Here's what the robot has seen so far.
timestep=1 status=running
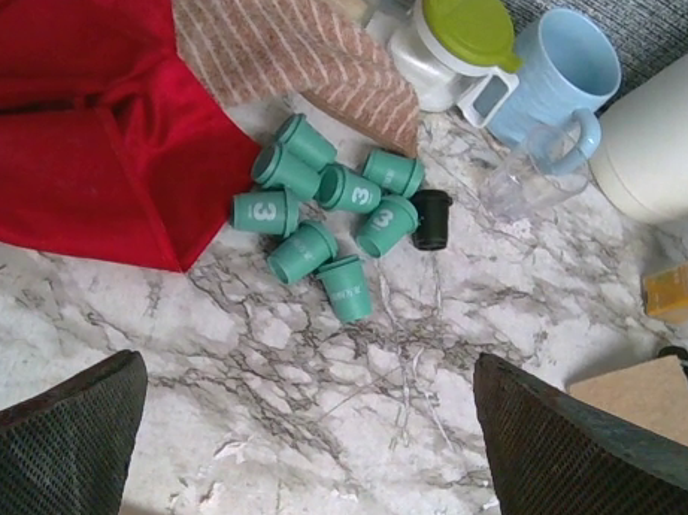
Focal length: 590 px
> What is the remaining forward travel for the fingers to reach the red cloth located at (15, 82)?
About 24.5 centimeters.
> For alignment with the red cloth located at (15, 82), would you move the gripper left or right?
Left.
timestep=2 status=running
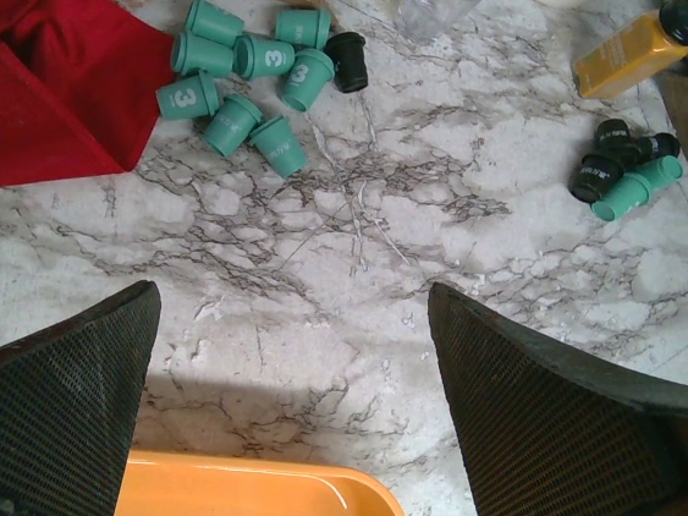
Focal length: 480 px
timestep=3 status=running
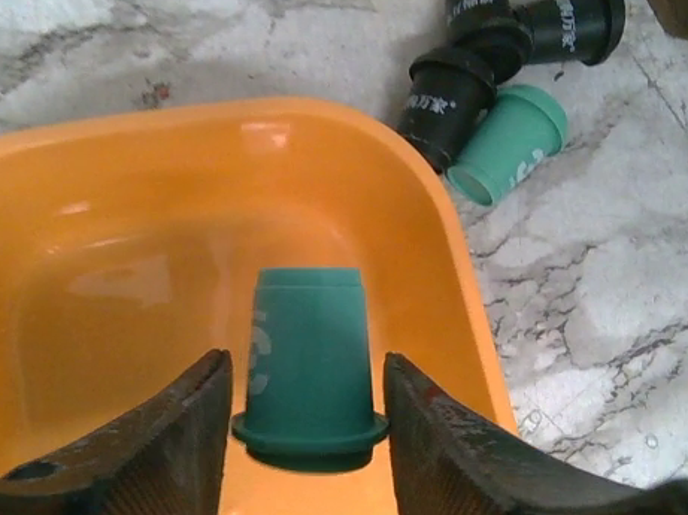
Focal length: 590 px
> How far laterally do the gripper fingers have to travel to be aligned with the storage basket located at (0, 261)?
Left 9.6 centimeters.
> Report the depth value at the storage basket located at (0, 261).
About 19.1 centimeters.
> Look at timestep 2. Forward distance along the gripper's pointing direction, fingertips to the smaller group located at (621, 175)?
About 23.8 centimeters.
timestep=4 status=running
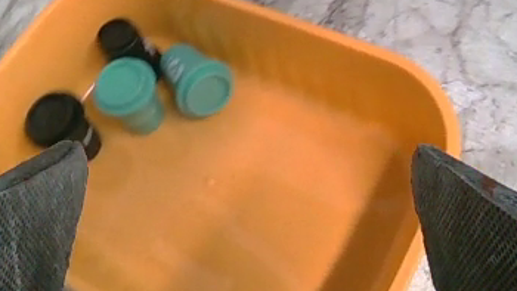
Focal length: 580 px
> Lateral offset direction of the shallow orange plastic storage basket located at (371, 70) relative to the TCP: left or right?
Right.
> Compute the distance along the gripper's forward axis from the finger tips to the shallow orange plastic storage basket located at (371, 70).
About 10.7 centimeters.
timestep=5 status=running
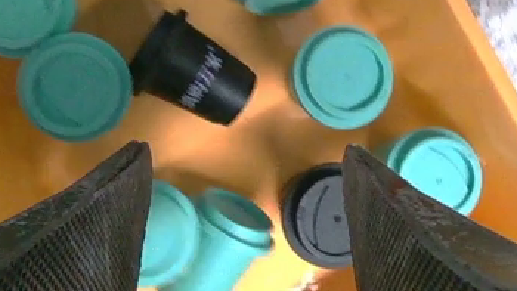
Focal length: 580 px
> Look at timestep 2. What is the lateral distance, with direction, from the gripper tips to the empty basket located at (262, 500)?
Left 1.7 centimeters.
